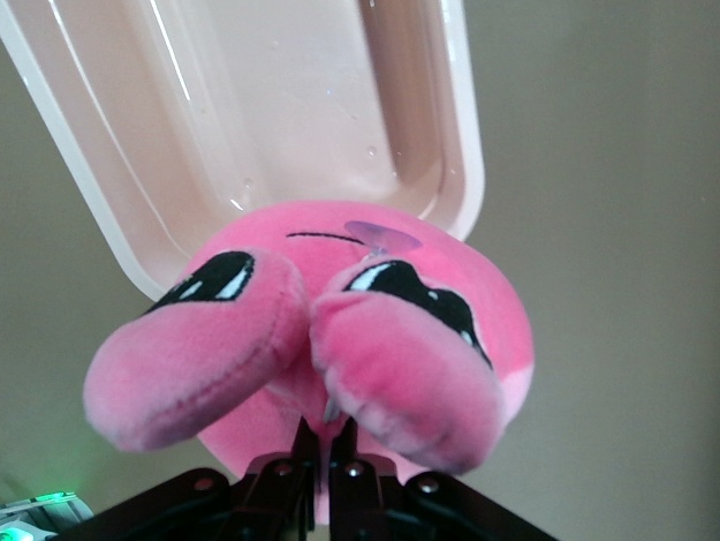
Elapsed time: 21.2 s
<question>Which is more close to camera, pixel (x=487, y=478) or pixel (x=653, y=95)? Use a full sentence.</question>
<answer>Pixel (x=487, y=478) and pixel (x=653, y=95) differ in depth, and the closer of them is pixel (x=653, y=95).</answer>
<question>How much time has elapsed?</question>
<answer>21.2 seconds</answer>
<question>What's the as-the-crow-flies distance from the hot-pink toy near (x=371, y=286) to pixel (x=487, y=478)? Roughly is fine. Use a full sentence.</question>
<answer>From the hot-pink toy near (x=371, y=286) to pixel (x=487, y=478) it is 52 cm.</answer>
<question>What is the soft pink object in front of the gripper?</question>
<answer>A plush toy</answer>
<question>Say whether the hot-pink toy near (x=371, y=286) sits closer to the lens than pixel (x=186, y=248) does.</question>
<answer>yep</answer>
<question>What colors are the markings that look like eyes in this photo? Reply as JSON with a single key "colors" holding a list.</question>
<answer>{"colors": ["black", "white"]}</answer>
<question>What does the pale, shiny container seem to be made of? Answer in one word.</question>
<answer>Plastic</answer>
